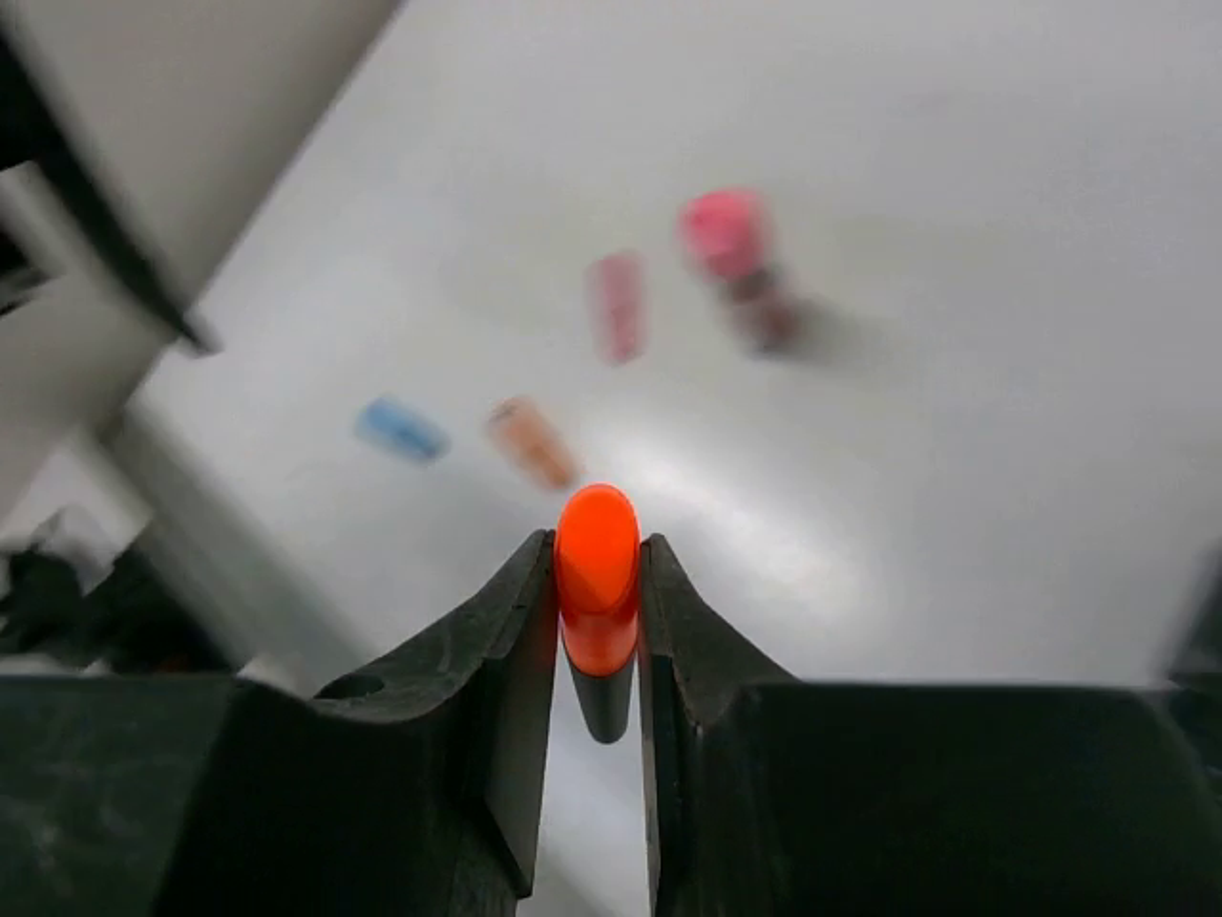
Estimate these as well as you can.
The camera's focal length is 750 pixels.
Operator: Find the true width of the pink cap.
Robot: around 4.8 centimeters
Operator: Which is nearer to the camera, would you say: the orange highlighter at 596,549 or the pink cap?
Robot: the orange highlighter
